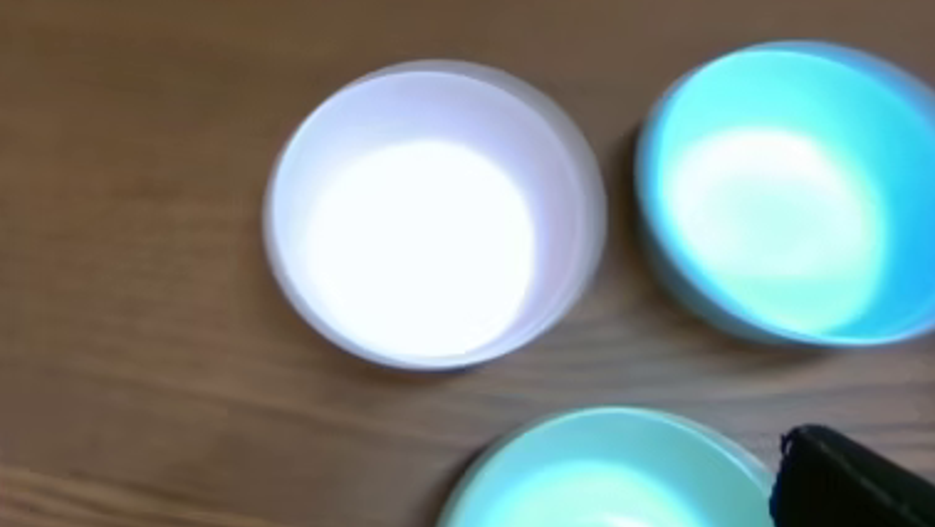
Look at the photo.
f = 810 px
Question: How far away is the white bowl at (436, 211) from the hand's fingertips in m?
Answer: Approximately 0.256 m.

